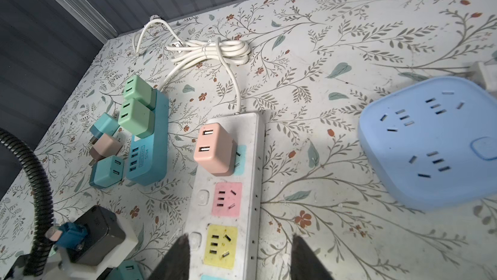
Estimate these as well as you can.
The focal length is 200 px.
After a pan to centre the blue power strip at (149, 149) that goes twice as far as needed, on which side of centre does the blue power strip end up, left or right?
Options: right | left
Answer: right
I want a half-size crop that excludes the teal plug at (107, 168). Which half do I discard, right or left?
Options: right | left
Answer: left
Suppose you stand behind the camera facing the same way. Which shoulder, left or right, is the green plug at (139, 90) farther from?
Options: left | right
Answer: right
